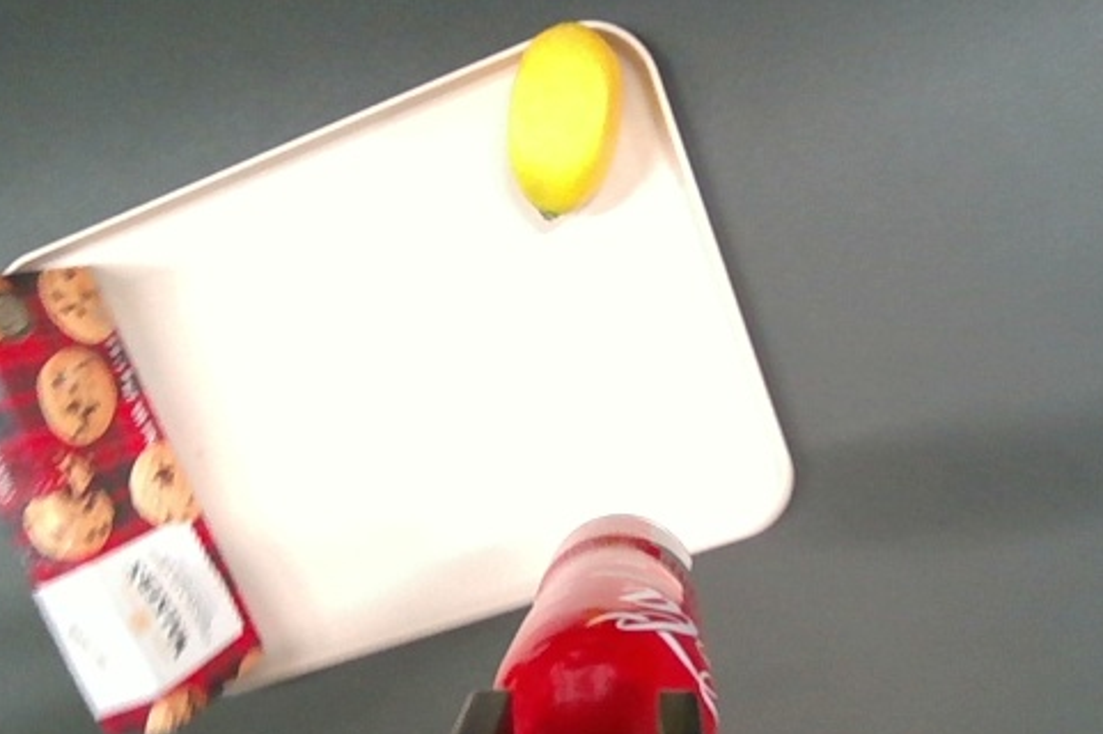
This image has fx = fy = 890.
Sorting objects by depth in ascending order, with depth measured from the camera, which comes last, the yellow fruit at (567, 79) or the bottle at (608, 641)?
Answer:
The yellow fruit.
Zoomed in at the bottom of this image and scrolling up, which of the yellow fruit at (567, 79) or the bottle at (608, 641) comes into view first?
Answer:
The bottle.
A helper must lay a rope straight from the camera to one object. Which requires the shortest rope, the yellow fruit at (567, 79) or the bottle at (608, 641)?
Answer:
The bottle.
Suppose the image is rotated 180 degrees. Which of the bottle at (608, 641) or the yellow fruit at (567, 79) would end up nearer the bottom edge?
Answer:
The yellow fruit.
